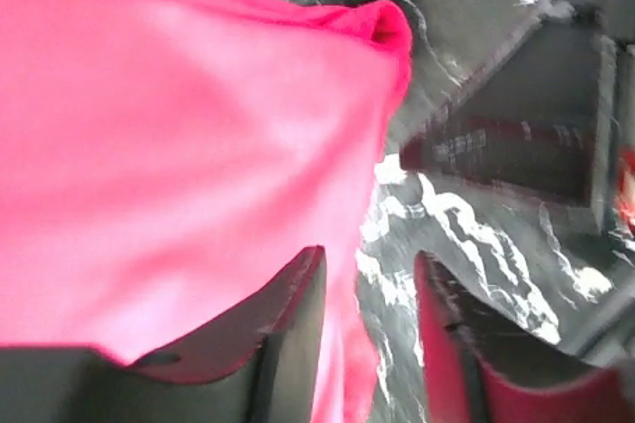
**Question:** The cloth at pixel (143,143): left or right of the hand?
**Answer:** Left

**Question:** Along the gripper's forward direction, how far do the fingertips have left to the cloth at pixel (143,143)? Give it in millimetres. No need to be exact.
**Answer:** 65 mm

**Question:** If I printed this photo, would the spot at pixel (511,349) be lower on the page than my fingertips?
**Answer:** Yes

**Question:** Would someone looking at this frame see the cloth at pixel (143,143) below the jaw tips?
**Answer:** No

